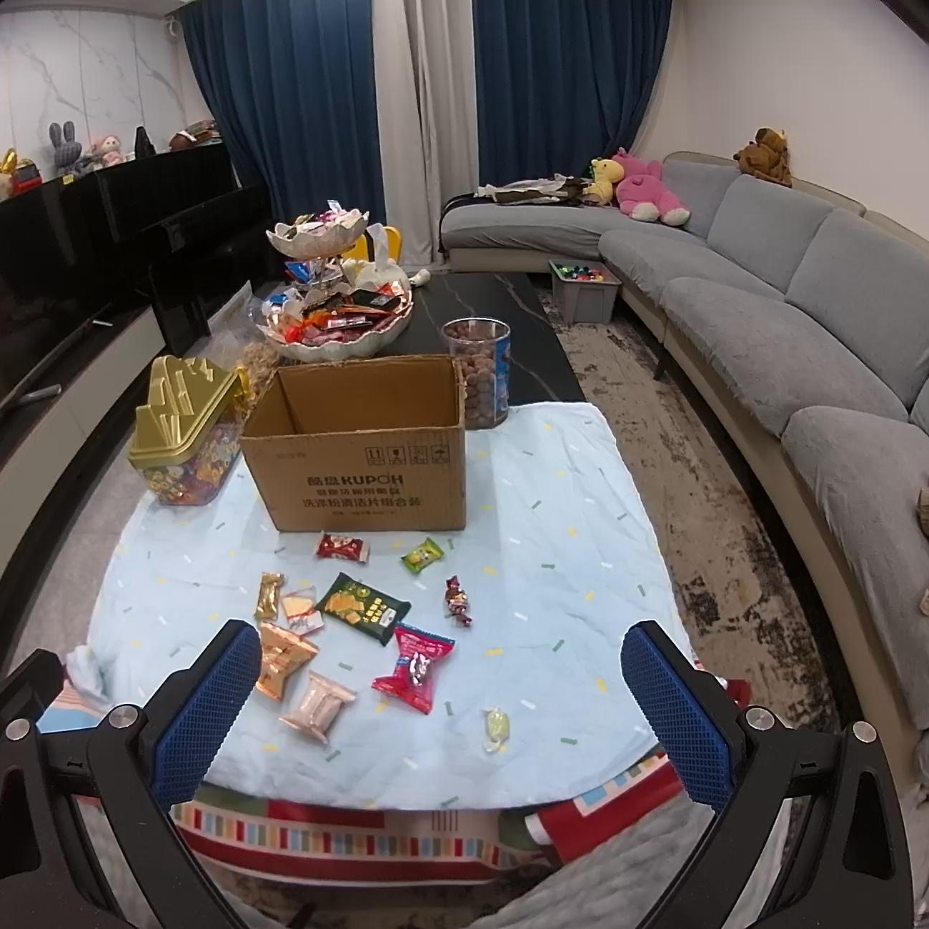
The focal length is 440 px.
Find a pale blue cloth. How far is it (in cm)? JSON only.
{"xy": [556, 559], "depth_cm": 47.0}
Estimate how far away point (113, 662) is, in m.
0.391
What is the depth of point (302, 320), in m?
0.786
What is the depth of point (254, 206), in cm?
204.2
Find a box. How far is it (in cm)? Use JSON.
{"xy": [349, 446], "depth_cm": 41.9}
